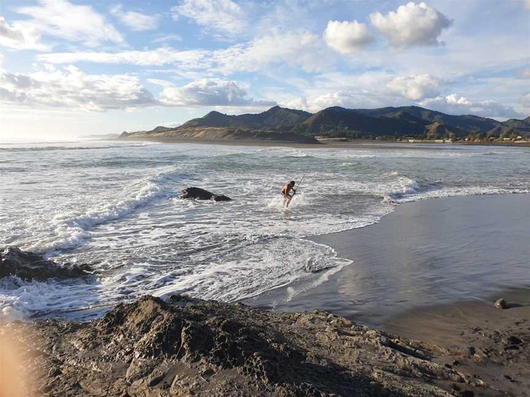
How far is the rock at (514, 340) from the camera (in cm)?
441.8
